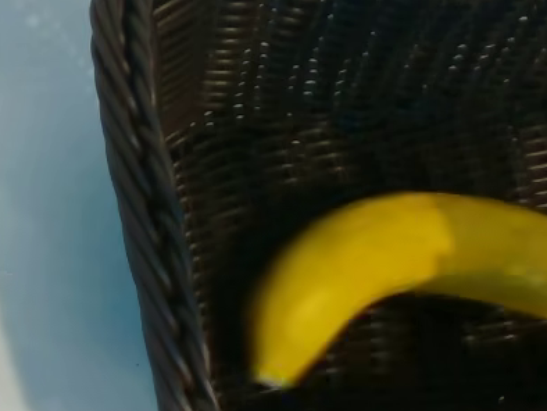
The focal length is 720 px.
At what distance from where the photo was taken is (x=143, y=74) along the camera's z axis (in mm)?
135

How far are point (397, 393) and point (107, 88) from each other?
0.390 feet

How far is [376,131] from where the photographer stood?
0.215m

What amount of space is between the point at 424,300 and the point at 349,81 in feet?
0.218

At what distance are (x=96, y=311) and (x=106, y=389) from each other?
0.020 metres

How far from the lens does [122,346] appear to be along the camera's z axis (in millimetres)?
185

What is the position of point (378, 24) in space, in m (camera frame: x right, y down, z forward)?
(0.026, -0.046, 0.186)

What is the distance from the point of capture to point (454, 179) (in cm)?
22.0

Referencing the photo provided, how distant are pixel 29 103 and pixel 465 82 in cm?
12.5

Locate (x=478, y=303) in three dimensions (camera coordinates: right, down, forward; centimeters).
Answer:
(6.0, 2.9, 21.4)

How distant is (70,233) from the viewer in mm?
186

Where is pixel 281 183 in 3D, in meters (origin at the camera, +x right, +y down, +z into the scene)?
(0.002, -0.006, 0.201)

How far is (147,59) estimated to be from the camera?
13.6 cm

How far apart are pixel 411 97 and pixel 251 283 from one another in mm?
74

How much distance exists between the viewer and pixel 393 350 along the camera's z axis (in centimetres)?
20.2

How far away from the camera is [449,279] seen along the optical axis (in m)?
0.188

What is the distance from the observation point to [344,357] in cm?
19.7
